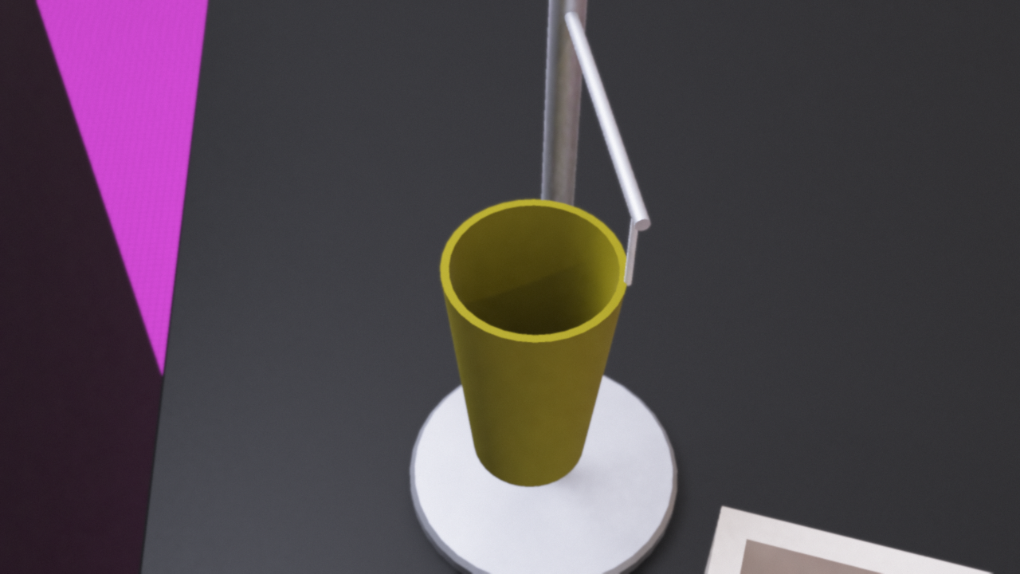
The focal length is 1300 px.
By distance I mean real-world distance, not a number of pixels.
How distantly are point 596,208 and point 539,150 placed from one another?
0.07 m

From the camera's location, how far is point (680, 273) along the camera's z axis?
0.85m

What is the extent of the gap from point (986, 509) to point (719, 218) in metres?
0.26

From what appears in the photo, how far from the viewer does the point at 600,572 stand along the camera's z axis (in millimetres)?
700

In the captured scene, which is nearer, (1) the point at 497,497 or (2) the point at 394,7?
(1) the point at 497,497

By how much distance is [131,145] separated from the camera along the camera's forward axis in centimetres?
224.1

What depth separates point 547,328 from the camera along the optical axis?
516 mm

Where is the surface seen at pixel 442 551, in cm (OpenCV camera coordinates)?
(-3.7, 14.5, 71.2)

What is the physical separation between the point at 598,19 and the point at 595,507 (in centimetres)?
44.7

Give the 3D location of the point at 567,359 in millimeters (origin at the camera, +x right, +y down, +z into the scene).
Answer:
(20, 25, 444)

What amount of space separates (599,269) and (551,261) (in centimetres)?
2.3

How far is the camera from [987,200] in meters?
0.90

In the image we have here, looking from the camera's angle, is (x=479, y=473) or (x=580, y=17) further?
(x=479, y=473)

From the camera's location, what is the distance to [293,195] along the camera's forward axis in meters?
0.90

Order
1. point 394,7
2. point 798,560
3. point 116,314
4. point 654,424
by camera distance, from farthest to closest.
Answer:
1. point 116,314
2. point 394,7
3. point 654,424
4. point 798,560

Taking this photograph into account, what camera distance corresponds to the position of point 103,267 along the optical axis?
1415 millimetres

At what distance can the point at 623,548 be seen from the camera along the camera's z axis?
0.71 m
